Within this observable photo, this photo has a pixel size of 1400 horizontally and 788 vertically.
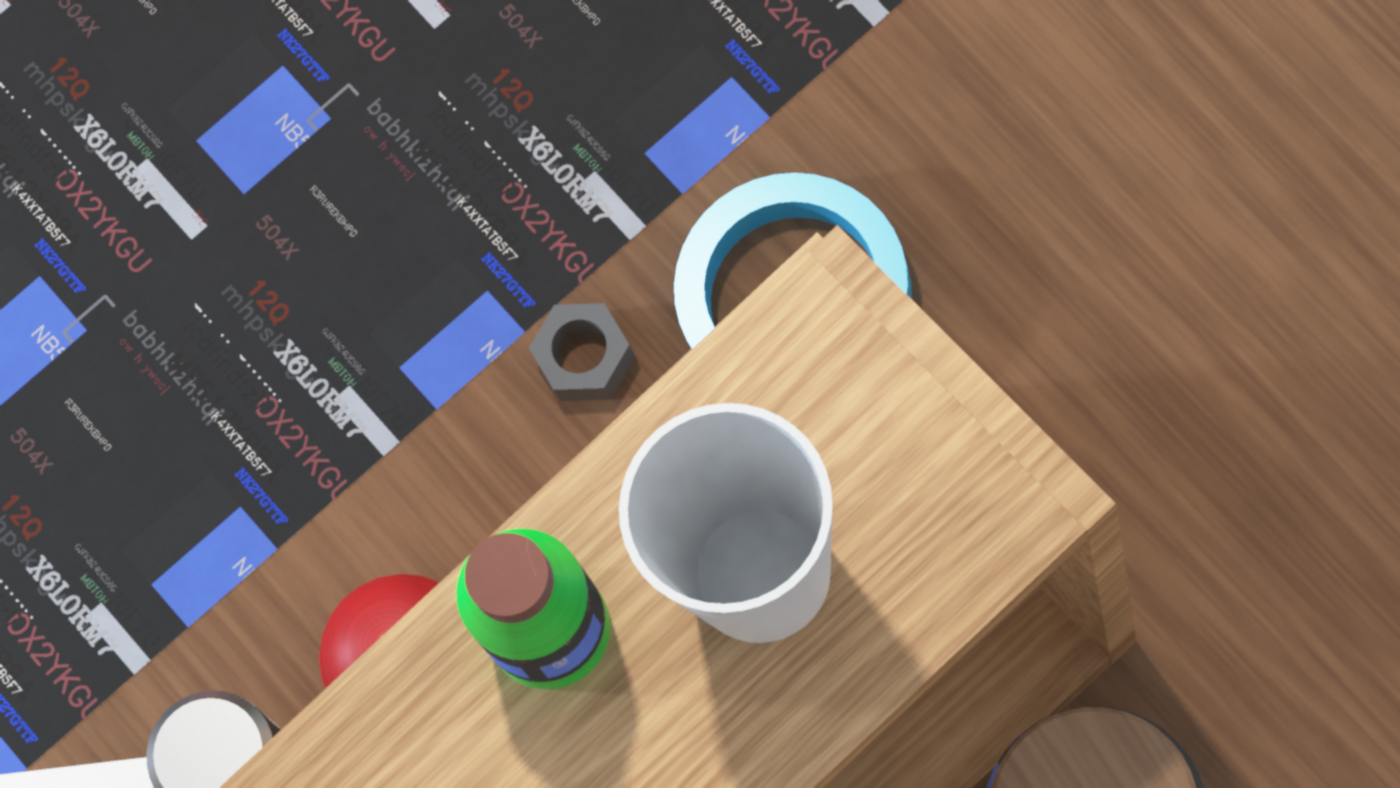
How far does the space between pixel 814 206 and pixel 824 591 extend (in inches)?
13.57

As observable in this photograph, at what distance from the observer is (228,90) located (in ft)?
9.870

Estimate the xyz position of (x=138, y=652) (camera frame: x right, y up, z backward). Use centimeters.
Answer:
(-37.4, -17.2, -291.5)

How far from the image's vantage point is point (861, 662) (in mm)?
1619

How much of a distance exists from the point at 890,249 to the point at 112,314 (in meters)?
1.177

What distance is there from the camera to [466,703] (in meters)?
1.634

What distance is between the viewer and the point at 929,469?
163.4 cm

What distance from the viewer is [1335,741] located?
185.0cm

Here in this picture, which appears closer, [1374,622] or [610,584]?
[610,584]

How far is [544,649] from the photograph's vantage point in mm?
1568

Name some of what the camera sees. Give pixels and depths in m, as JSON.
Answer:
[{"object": "nut", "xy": [569, 326], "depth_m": 1.924}]

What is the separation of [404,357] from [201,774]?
3.896 feet

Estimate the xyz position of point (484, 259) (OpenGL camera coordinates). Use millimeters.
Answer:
(-145, 91, -2954)

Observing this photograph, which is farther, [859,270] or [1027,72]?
[1027,72]

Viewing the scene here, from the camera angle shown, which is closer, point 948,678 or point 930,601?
point 930,601

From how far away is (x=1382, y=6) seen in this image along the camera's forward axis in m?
1.929

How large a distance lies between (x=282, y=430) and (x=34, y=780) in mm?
1079

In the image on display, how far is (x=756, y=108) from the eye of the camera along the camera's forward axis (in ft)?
9.702
